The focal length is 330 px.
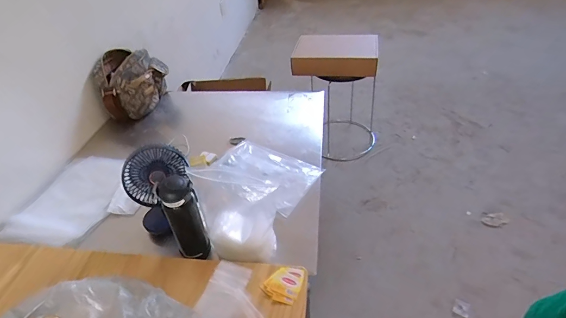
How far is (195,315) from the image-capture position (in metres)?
0.553

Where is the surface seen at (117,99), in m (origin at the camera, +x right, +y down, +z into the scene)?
(-0.593, -0.213, 1.191)

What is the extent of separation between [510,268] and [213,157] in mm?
1115

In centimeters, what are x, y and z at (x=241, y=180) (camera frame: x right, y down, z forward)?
(-7.5, 4.0, 60.7)

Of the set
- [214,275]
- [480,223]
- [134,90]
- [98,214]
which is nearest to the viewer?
[214,275]

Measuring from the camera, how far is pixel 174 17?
2.090 metres

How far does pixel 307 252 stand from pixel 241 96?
0.766m

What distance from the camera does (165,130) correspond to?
134.3 cm

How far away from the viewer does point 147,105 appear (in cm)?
125.7

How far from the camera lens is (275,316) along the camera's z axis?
58.9 centimetres

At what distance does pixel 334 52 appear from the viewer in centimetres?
165.4

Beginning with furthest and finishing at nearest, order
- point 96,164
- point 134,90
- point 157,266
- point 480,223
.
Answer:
point 480,223 → point 134,90 → point 96,164 → point 157,266

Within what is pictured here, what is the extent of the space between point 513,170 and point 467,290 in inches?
29.73

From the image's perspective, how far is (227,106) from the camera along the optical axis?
1.309 meters

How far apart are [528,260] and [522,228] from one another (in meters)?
0.157

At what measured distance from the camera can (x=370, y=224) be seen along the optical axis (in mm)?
1405

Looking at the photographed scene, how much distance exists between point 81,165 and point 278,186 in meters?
0.645

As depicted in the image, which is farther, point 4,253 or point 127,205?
point 127,205

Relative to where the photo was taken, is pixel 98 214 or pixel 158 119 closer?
pixel 98 214

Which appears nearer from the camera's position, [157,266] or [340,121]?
[157,266]

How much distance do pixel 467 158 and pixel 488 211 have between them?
40.4cm

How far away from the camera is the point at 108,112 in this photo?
1.196 metres

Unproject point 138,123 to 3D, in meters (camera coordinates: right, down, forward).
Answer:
(-0.559, -0.135, 1.287)
